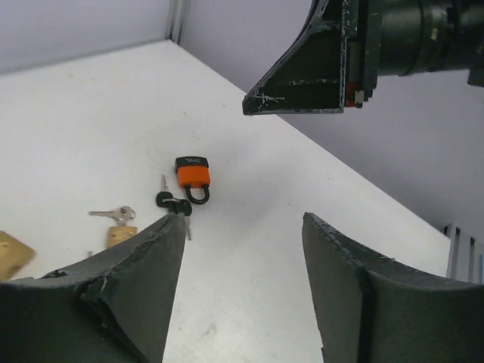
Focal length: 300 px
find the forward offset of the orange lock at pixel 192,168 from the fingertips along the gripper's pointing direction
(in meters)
0.195
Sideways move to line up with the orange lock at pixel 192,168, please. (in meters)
0.071 left
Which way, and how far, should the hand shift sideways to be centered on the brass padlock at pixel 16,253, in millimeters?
214 left
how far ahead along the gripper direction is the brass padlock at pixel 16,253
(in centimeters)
4.2
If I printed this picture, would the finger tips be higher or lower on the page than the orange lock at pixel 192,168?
lower
